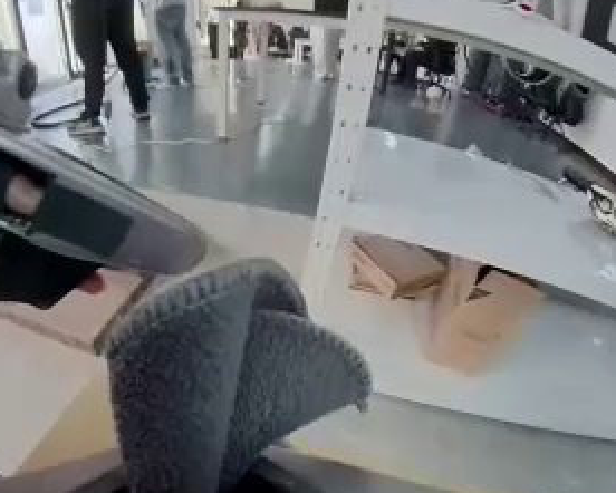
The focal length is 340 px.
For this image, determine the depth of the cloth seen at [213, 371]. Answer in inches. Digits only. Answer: 2.5
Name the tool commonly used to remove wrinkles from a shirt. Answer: An iron
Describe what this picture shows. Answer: A folded grey cloth is in front of the camera, beside a white shelving unit holding brown cardboard, with people standing on a shiny grey floor in the background.
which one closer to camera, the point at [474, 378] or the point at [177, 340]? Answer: point at [177, 340]
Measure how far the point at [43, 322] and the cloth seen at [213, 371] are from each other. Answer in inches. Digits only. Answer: 49.4
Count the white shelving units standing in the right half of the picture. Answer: There is one white shelving unit.
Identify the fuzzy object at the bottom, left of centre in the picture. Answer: It is a grey cloth with a stitched edge.
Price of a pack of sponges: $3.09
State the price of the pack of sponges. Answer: $3.09
